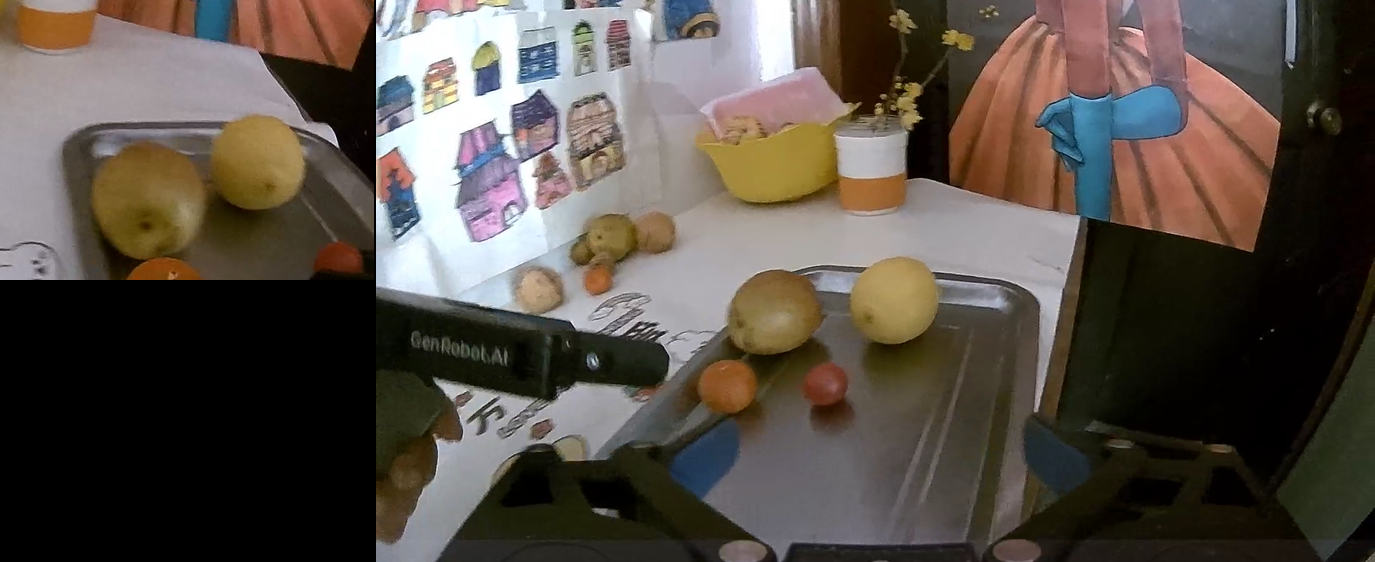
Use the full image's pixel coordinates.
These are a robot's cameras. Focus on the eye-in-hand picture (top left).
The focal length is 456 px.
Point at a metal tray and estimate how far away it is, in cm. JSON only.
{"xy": [357, 191], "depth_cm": 30.0}
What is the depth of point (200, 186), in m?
0.221
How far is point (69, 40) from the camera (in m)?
0.422
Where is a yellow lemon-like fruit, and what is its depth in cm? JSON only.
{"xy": [257, 163], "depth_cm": 24.7}
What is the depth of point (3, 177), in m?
0.263
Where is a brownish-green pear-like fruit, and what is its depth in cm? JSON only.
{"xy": [149, 200], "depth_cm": 20.3}
